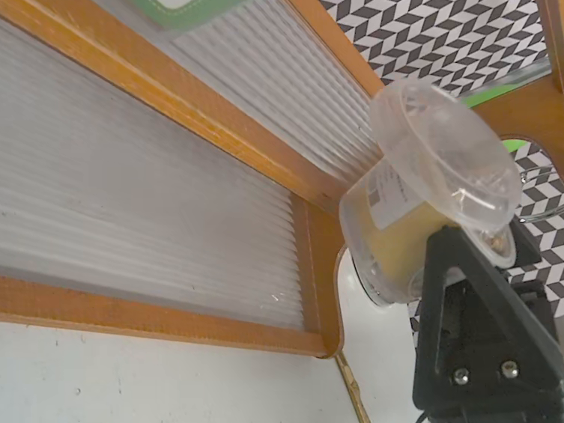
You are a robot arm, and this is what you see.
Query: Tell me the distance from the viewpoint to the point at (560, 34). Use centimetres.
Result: Somewhere near 26 centimetres.
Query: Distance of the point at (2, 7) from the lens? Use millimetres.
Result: Somewhere near 143 millimetres.
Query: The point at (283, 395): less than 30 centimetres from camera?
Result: no
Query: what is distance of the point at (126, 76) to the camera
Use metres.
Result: Somewhere near 0.18 metres.
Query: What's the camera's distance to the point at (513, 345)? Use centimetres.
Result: The camera is 22 centimetres from the point at (513, 345).
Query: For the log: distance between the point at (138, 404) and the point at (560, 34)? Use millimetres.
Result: Close to 321 millimetres.
